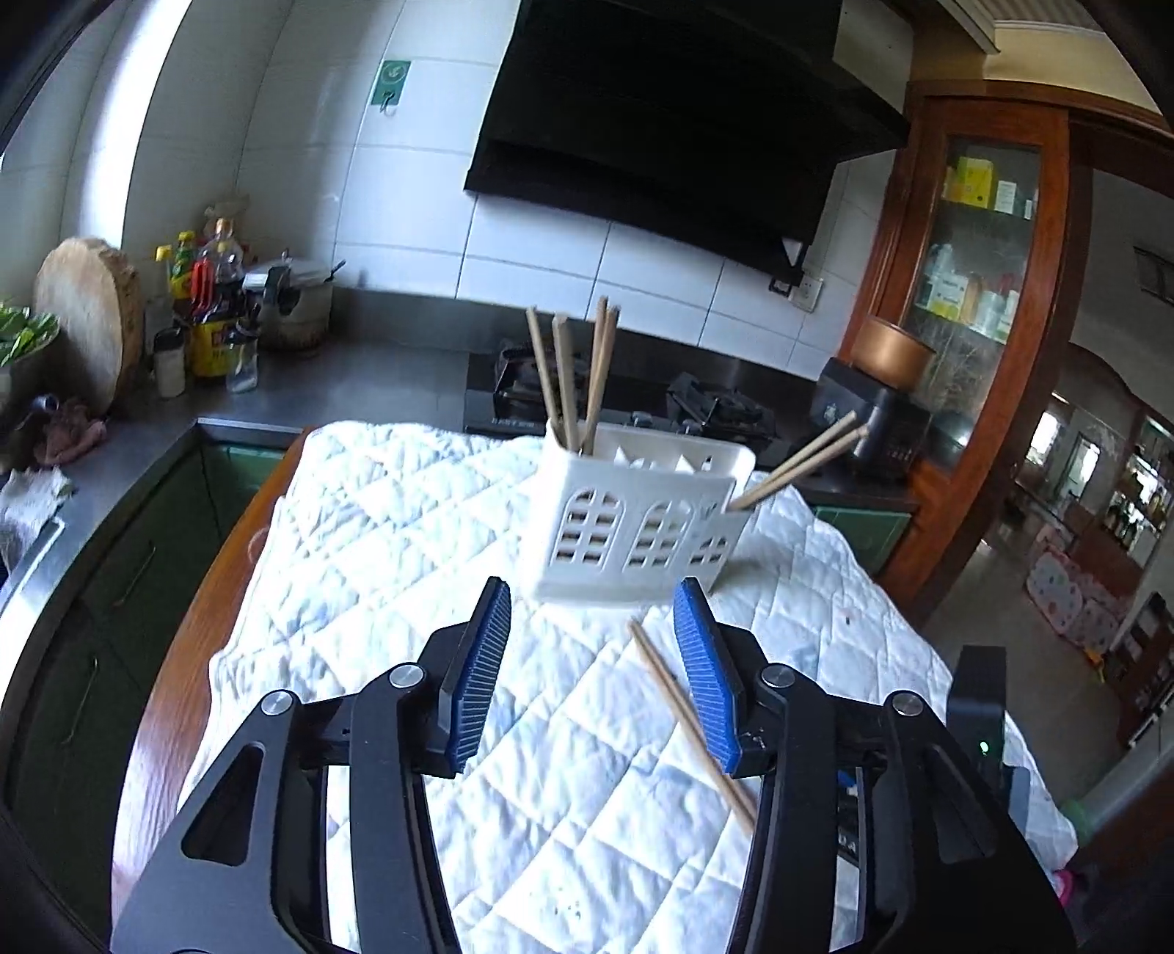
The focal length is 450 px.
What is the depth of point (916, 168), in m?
0.889
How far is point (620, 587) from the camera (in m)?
0.382
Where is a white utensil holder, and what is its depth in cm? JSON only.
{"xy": [633, 518], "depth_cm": 34.3}
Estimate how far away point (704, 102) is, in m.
0.756
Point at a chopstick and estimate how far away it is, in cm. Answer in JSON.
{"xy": [768, 488], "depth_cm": 35.4}
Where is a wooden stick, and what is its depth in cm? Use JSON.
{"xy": [735, 796], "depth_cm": 23.7}
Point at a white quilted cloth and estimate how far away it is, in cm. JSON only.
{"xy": [585, 829], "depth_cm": 20.6}
